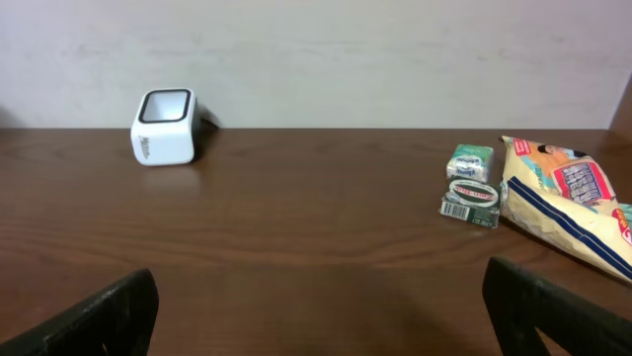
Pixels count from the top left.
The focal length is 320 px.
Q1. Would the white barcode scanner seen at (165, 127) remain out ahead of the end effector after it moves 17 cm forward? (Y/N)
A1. Y

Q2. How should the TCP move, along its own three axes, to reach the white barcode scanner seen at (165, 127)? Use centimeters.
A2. Left 21.7 cm, down 5.5 cm, forward 37.7 cm

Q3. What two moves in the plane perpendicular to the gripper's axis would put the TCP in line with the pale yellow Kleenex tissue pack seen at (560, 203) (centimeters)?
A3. Right 24.2 cm, down 8.2 cm

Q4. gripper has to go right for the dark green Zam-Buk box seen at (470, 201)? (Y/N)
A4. Y

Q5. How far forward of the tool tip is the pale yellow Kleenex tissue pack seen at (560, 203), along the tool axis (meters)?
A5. 0.203 m

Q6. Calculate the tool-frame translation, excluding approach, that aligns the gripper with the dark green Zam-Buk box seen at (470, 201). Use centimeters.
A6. Right 18.4 cm, down 11.2 cm

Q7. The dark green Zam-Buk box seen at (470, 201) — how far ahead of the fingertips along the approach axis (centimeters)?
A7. 26.1 cm

